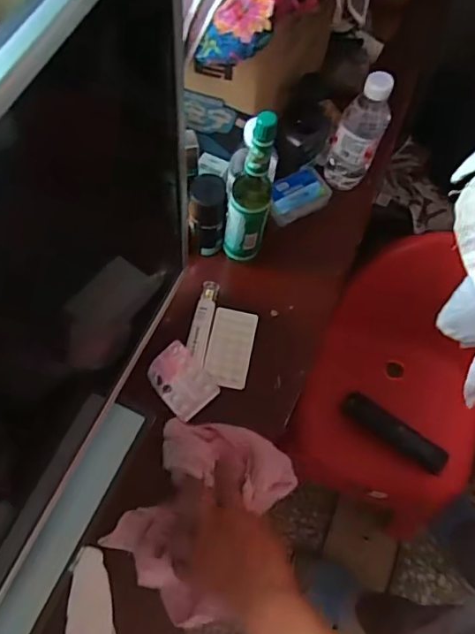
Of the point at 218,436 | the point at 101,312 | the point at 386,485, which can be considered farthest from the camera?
the point at 386,485

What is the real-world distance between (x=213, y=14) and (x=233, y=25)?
2.3cm

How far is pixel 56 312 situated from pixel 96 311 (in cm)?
5.3

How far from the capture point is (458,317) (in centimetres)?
63.4

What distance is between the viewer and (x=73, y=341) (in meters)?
0.65

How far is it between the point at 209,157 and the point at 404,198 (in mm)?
599

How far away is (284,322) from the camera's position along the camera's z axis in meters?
0.71

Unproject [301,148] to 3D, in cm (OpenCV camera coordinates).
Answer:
(8.4, -22.7, 73.5)

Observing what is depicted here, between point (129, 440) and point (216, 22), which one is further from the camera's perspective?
point (129, 440)

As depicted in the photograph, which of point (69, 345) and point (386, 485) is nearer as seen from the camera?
point (69, 345)

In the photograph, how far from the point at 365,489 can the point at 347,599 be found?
1.029 ft

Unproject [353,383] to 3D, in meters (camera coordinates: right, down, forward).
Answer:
(0.221, 0.129, 1.051)

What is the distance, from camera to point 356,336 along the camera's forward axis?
1035mm

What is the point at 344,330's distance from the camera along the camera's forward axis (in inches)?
40.54

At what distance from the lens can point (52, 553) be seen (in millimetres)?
582

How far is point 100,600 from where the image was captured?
546 millimetres

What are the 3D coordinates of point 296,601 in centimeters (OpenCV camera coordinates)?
(4.7, 23.4, 44.1)

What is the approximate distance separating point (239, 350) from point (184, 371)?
7.9 cm

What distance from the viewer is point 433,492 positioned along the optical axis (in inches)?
36.45

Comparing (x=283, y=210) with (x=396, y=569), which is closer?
(x=283, y=210)

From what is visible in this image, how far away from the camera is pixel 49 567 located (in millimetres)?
577

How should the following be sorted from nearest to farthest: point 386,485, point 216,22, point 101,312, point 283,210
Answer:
point 216,22, point 101,312, point 283,210, point 386,485

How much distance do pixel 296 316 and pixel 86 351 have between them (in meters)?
0.27
